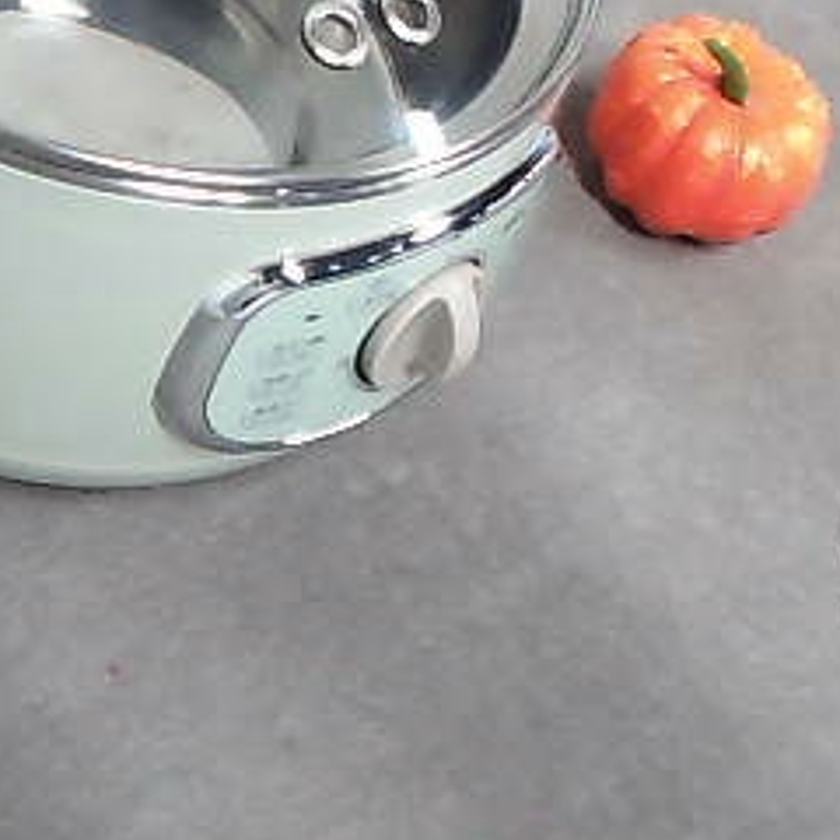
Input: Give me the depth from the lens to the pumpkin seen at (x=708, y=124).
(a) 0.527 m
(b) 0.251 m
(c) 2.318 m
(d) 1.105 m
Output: (a)
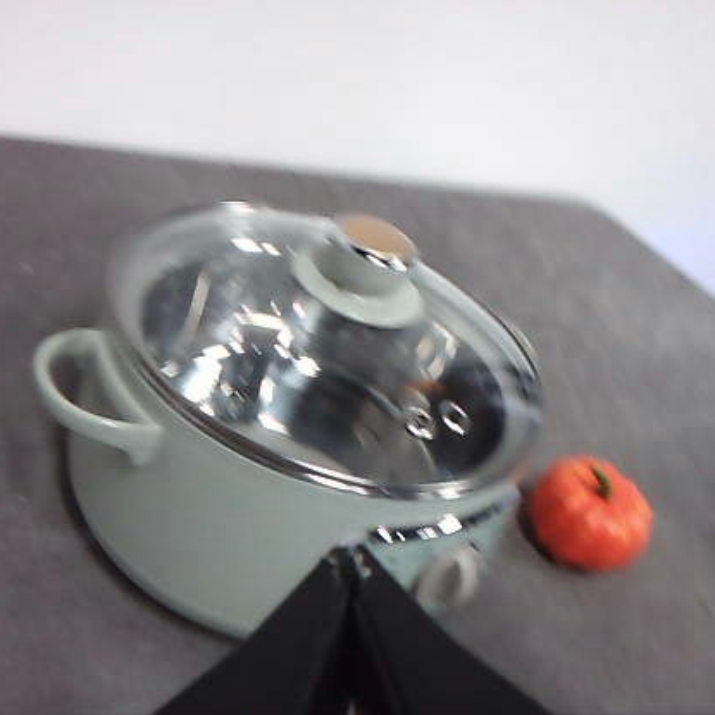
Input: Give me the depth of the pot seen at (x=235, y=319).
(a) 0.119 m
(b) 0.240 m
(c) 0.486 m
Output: (c)
